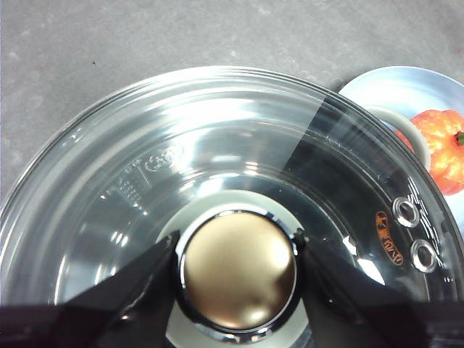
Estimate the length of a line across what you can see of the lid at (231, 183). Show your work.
True size ≈ 19.7 cm
Endpoints: (16, 186), (433, 182)
Size in the image = √((433 − 16)² + (186 − 182)²) = 417 px
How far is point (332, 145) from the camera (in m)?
0.18
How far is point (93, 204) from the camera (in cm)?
16.2
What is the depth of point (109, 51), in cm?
36.9
